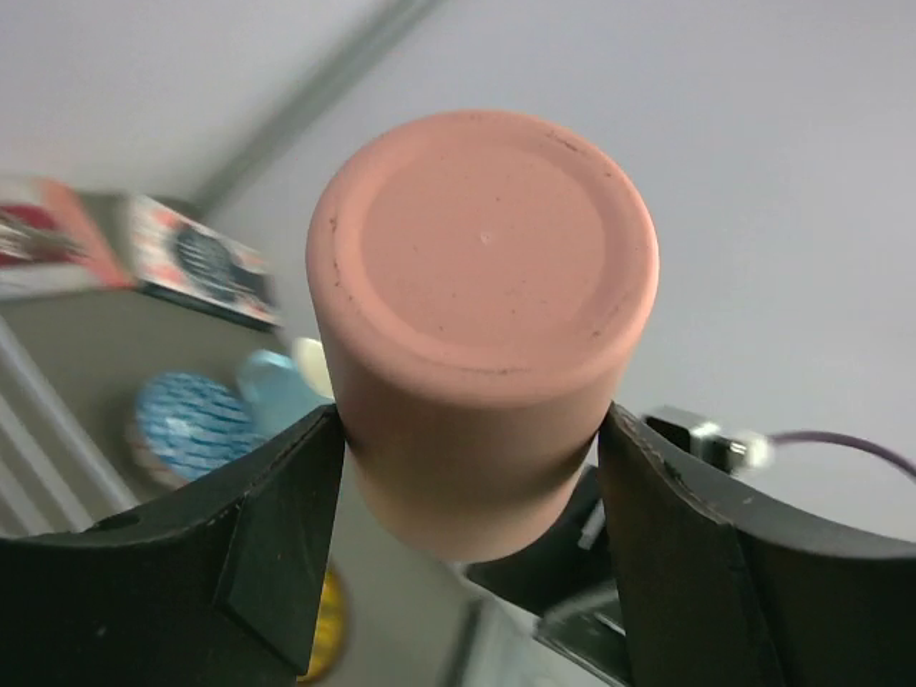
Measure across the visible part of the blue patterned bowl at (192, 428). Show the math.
Real size ≈ 10.9 cm
Edge pixels: (133, 449), (236, 398)
Apparent size = √((236 - 133)² + (449 - 398)²) = 115 px
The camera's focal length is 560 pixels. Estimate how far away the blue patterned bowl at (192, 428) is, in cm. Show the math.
Distance from the camera = focal length · real size / apparent size = 560 · 10.9 / 115 = 53.1 cm
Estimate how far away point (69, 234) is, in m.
0.576
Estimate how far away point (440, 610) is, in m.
0.745
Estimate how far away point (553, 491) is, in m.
0.125
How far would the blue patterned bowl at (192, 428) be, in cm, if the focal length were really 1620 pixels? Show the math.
Distance from the camera = focal length · real size / apparent size = 1620 · 10.9 / 115 = 153.5 cm
